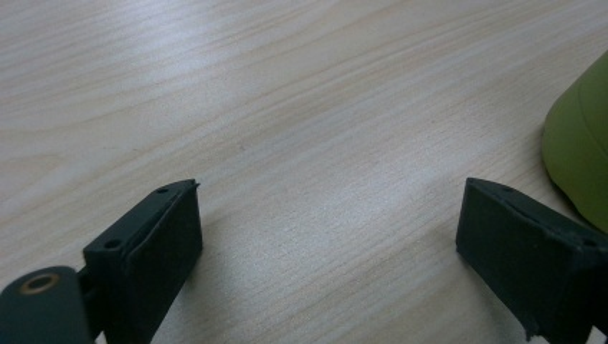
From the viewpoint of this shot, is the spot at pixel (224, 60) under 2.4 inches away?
no

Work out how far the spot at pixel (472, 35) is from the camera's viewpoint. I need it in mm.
It's about 152 millimeters away.

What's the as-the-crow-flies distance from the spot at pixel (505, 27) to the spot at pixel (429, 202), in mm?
It's about 110 millimeters.

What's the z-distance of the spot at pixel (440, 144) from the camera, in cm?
Estimated at 12.2 centimeters.

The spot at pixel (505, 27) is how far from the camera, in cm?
I'd estimate 15.5 centimeters.

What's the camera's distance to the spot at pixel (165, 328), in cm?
Close to 9.1 centimeters.

